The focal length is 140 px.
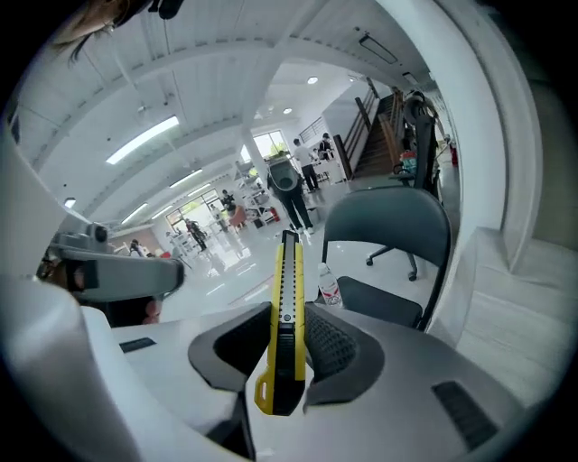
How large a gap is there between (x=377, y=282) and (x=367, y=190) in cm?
84.2

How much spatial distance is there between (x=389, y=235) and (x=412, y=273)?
80.5 cm

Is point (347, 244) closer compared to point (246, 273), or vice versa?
point (347, 244)

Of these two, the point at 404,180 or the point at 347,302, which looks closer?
the point at 347,302

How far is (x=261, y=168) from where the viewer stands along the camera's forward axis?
3343 mm

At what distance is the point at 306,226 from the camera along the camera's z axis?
223.1 cm

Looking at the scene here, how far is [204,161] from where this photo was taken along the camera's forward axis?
11.108 feet

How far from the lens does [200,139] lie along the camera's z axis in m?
2.370

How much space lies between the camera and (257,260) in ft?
7.487

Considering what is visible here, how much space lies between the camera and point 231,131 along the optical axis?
9.048 ft

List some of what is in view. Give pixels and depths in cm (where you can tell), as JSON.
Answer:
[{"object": "chair", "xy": [389, 225], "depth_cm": 35.3}, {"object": "knife", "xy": [286, 289]}]

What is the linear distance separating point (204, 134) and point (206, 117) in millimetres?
413

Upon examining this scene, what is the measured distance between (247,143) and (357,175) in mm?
3254

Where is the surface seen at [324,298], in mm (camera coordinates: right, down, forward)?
(129, 239, 451)

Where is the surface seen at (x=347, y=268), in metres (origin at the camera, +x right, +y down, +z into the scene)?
(0.557, 0.350, 1.215)

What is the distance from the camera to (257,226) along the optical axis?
3.822 m

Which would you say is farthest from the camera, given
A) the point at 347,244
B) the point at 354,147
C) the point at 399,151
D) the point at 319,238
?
the point at 354,147

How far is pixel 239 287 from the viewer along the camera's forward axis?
1807 millimetres
